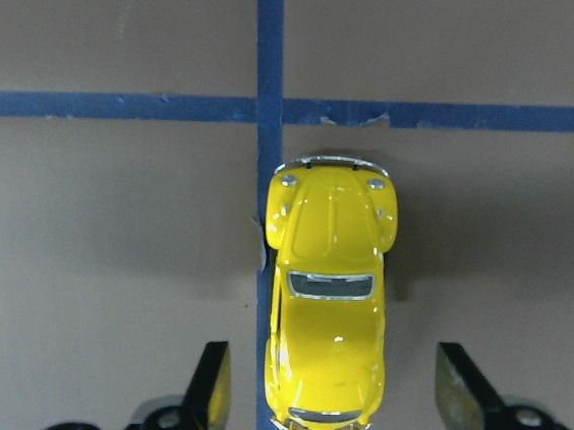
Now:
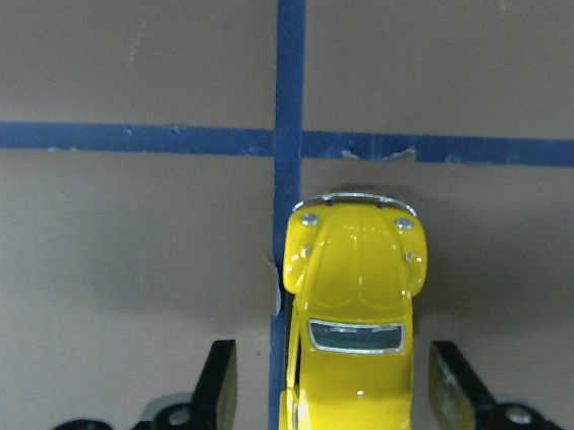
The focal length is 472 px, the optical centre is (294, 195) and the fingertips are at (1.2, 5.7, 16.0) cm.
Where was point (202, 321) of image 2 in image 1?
[193, 278]
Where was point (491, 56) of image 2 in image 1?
[460, 26]
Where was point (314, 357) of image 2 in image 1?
[293, 303]
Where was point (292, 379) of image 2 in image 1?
[275, 325]
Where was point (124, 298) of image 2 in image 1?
[122, 257]
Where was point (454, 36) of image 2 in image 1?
[425, 7]
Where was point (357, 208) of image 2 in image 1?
[333, 170]
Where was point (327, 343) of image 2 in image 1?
[304, 291]
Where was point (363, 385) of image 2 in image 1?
[337, 328]
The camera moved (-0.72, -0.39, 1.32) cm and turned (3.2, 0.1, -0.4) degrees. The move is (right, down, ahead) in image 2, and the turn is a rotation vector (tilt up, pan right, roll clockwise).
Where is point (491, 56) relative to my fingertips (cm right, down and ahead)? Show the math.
In image 1: (460, 26)
Lens distortion: small
With the camera's turn undone = (460, 26) rotated by (-3.2, -0.1, 0.4) degrees = (457, 56)
Shift in x = 457 - 491 = -34 px
Pixels from centre = 457 - 294 = 163 px
Depth = (focal length * move right - pixels from centre * move ahead) / shift = (472 * (-0.72) - 163 * 1.32) / (-34) = (-339.84 - 215.16) / (-34) = -555 / (-34) = 16.3 cm
Right of the camera = (x - centre x) * depth / focal length = (491 - 294) * 16.3 / 472 = 6.8 cm
Down from the camera = (y - centre y) * depth / focal length = (56 - 195) * 16.3 / 472 = -4.8 cm
Offset = (right, down, depth) - fingertips = (6.8, -4.8, 16.3) - (1.2, 5.7, 16.0) = (5.6, -10.5, 0.3) cm
Between the fingers? no
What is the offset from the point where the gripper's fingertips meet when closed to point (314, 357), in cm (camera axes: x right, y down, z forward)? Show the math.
In image 1: (293, 303)
Lens distortion: small
With the camera's turn undone = (293, 303) rotated by (-3.2, -0.1, 0.4) degrees = (291, 331)
Shift in y = 331 - 357 = -26 px
Pixels from centre = 331 - 195 = 136 px
Depth = (focal length * move down - pixels from centre * move ahead) / shift = (472 * (-0.39) - 136 * 1.32) / (-26) = (-184.08 - 179.52) / (-26) = -363.6 / (-26) = 14.0 cm
Right of the camera = (x - centre x) * depth / focal length = (314 - 294) * 14.0 / 472 = 0.6 cm
Down from the camera = (y - centre y) * depth / focal length = (357 - 195) * 14.0 / 472 = 4.8 cm
Offset = (right, down, depth) - fingertips = (0.6, 4.8, 14.0) - (1.2, 5.7, 16.0) = (-0.6, -0.9, -2.0) cm
Between the fingers? maybe
